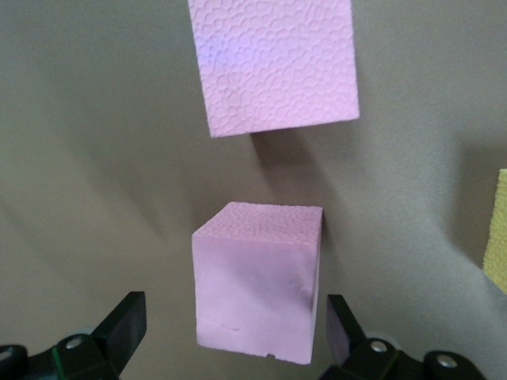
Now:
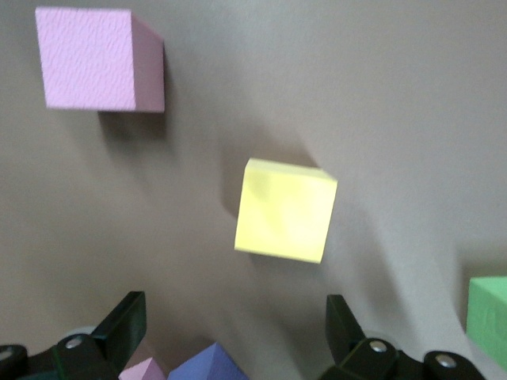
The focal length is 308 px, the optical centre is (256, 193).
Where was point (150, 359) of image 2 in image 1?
out of view
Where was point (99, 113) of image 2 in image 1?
[252, 134]
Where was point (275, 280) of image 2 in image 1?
out of view
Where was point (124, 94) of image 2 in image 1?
[340, 97]
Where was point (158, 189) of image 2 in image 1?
[344, 231]
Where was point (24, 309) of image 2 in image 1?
out of view
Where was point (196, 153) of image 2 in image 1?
[403, 172]
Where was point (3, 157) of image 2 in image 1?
[137, 206]
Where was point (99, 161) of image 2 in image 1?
[256, 200]
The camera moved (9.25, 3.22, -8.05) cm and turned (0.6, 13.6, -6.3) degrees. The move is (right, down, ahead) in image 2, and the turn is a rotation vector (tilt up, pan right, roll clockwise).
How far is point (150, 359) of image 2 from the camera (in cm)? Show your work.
In image 1: out of view, so can't triangulate
Estimated depth ≈ 31.1 cm
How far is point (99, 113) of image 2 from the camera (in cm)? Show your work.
In image 1: (252, 134)
Lens distortion: small
Corrected for the turn = (252, 134) rotated by (-0.6, -13.6, 6.3) degrees = (184, 131)
Parallax in x = 184 - 99 = 85 px
Pixels from centre = 184 - 256 = -72 px
Depth = (focal length · move right - pixels from centre · move ahead) / parallax = (308 · 9.25 - (-72) · (-8.05)) / 85 = (2849 - 579.6) / 85 = 2269.4 / 85 = 26.7 cm
